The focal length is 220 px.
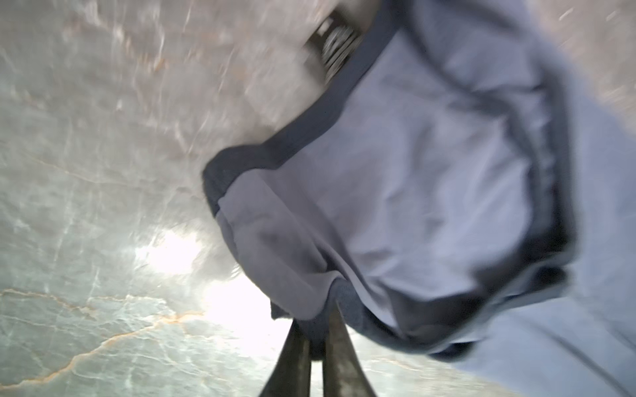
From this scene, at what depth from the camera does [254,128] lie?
126 mm

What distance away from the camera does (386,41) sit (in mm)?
138

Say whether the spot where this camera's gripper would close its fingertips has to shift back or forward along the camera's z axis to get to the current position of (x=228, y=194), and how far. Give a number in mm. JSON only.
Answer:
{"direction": "forward", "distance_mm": 29}

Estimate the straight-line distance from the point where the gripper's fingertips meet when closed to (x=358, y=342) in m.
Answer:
0.083

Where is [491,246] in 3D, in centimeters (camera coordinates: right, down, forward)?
(13.2, 3.8, 16.9)

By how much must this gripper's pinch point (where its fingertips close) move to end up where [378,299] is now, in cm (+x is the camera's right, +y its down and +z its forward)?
(4.2, 1.7, 5.6)

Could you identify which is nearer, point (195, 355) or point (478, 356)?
point (195, 355)

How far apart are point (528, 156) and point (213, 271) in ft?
0.757

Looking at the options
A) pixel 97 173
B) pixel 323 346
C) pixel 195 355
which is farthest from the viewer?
pixel 195 355

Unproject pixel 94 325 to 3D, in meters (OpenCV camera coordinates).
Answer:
(-0.116, 0.065, 0.116)

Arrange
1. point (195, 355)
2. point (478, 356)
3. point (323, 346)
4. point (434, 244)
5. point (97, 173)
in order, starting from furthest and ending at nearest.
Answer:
point (478, 356) → point (434, 244) → point (195, 355) → point (97, 173) → point (323, 346)

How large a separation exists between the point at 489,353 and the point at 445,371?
0.042 meters

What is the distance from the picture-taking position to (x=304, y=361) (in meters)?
0.069

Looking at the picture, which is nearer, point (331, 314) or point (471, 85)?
point (331, 314)

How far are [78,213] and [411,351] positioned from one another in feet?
0.702

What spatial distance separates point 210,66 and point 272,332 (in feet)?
0.491

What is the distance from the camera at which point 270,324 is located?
0.140 metres

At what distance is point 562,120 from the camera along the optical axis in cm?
16.2

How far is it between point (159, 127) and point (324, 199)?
0.096 m

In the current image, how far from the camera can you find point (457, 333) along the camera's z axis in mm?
162

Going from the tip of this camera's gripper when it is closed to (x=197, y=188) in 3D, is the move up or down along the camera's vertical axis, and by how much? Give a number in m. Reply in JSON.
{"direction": "up", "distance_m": 0.053}

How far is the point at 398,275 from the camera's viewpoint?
15.1 centimetres

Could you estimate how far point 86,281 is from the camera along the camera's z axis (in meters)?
0.113

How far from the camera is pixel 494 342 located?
18.6 cm

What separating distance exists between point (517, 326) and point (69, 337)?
30.8 centimetres

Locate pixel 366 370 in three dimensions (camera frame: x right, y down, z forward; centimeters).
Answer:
(3.6, 12.0, 16.1)
